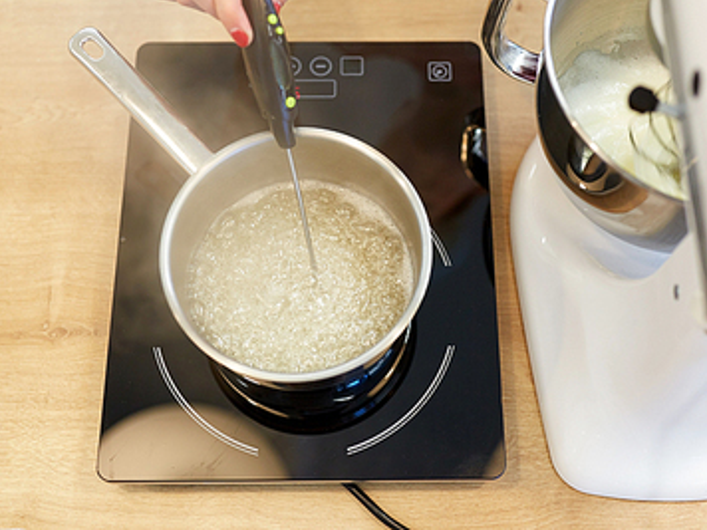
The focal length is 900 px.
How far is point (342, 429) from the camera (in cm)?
62.7
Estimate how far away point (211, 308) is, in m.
0.635
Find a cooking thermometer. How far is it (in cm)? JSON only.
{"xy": [273, 74], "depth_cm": 53.9}
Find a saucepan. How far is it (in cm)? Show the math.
Pixel: (237, 183)
Opposite edges: (90, 28), (376, 401)
Apparent span = √((376 − 90)² + (401 − 28)²) = 470 px
Real span ≈ 32.8 cm
Distance from the camera = focal length × real span ÷ apparent span = 900 × 32.8 ÷ 470 = 62.8 cm
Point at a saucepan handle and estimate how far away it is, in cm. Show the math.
Pixel: (140, 98)
Opposite edges: (78, 32), (201, 165)
Apparent span = √((201 − 78)² + (165 − 32)²) = 181 px
Real span ≈ 12.5 cm
Distance from the camera = focal length × real span ÷ apparent span = 900 × 12.5 ÷ 181 = 62.2 cm
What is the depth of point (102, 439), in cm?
61.9
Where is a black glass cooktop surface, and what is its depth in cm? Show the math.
Pixel: (443, 328)
Opposite edges: (257, 479), (380, 42)
Apparent span = √((380 − 257)² + (479 − 42)²) = 454 px
Real span ≈ 32.9 cm
Distance from the camera = focal length × real span ÷ apparent span = 900 × 32.9 ÷ 454 = 65.2 cm
